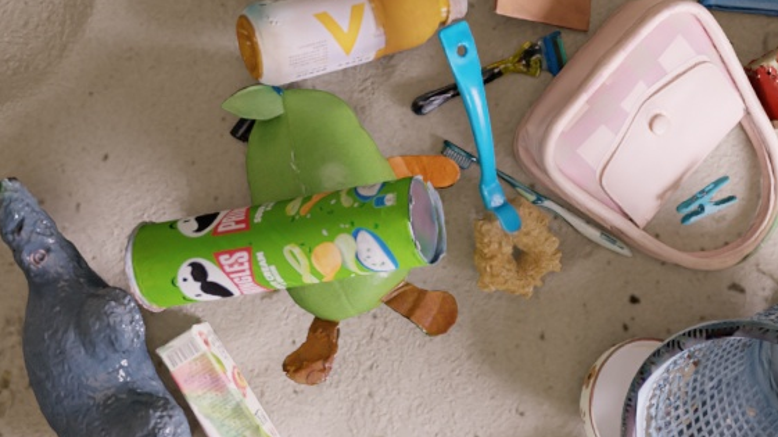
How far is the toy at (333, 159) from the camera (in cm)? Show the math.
Edges: (312, 88), (312, 385)
Physical size across the line of sight: about 24.3 cm
Size in the image = 385 - 88 = 297 px
Focal length: about 1270 px
Depth = focal length * physical size / size in the image = 1270 * 24.3 / 297 = 103.9 cm
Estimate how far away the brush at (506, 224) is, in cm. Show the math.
Edges: (465, 20), (511, 293)
Physical size across the line of sight: about 22.4 cm
Size in the image = sqrt((511 - 465)^2 + (293 - 20)^2) = 277 px
Depth = focal length * physical size / size in the image = 1270 * 22.4 / 277 = 102.7 cm
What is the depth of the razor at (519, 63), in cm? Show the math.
Edges: (414, 114), (564, 47)
Physical size across the line of sight: about 14.2 cm
Size in the image = sqrt((564 - 414)^2 + (114 - 47)^2) = 164 px
Depth = focal length * physical size / size in the image = 1270 * 14.2 / 164 = 110.0 cm
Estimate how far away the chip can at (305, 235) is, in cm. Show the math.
Edges: (127, 276), (444, 219)
Physical size across the line of sight: about 24.5 cm
Size in the image = sqrt((444 - 127)^2 + (276 - 219)^2) = 322 px
Depth = focal length * physical size / size in the image = 1270 * 24.5 / 322 = 96.6 cm
